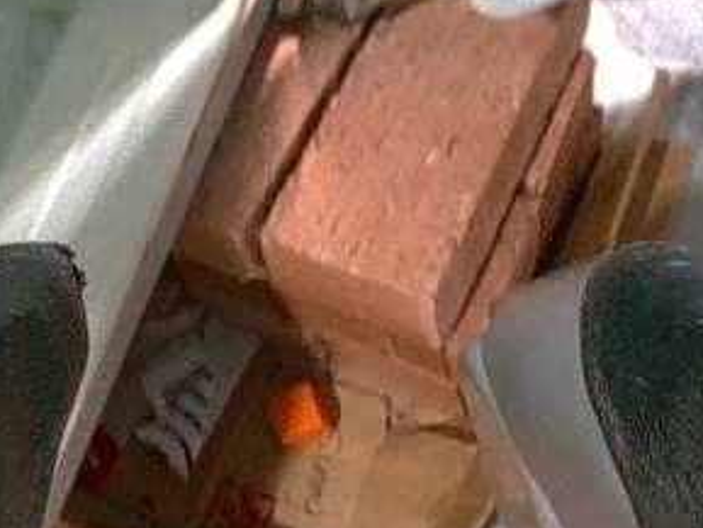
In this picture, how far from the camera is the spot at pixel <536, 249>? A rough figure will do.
0.58 metres
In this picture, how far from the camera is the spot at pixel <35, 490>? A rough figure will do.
0.09 metres
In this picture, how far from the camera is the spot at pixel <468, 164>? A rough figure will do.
0.48 metres
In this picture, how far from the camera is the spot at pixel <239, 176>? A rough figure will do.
0.48 metres
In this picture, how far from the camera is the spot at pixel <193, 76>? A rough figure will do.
0.46 metres
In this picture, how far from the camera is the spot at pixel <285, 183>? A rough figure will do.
0.48 metres
